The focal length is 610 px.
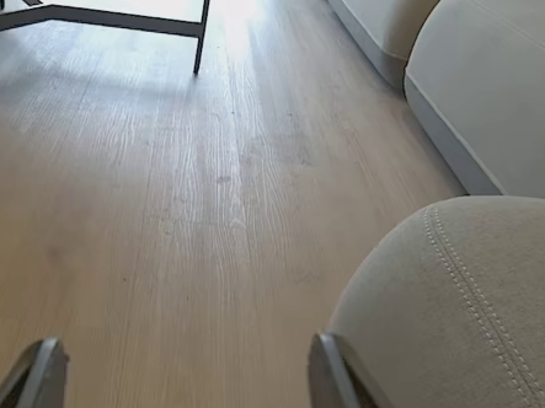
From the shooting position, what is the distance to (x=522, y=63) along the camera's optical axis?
1.141m

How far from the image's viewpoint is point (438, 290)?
1.382 ft

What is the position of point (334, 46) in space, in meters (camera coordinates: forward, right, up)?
(2.155, 0.198, 0.525)

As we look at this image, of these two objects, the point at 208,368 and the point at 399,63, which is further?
the point at 399,63

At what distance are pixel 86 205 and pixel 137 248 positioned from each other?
144mm

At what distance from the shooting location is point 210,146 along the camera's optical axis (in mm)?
1304

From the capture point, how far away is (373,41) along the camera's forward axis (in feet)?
6.197

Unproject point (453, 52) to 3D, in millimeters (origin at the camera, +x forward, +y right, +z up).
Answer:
(1411, 380, 321)

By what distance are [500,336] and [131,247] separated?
67.1 centimetres

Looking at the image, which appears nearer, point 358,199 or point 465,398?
point 465,398

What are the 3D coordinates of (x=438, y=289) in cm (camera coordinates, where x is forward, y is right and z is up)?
(42.1, 10.8, -5.8)

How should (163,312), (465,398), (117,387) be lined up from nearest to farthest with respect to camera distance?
(465,398) → (117,387) → (163,312)

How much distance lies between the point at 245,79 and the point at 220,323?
39.86 inches

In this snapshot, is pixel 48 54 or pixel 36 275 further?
pixel 48 54

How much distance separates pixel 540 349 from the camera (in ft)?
1.142

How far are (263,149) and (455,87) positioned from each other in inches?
16.19

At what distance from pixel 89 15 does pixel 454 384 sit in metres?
1.464

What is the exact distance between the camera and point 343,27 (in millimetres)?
2387

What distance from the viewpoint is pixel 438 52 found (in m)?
1.490

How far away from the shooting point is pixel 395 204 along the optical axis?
1.238m

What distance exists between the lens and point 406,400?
0.405 meters

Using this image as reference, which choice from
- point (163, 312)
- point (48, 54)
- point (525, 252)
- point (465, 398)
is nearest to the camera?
point (465, 398)

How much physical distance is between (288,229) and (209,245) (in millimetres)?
158
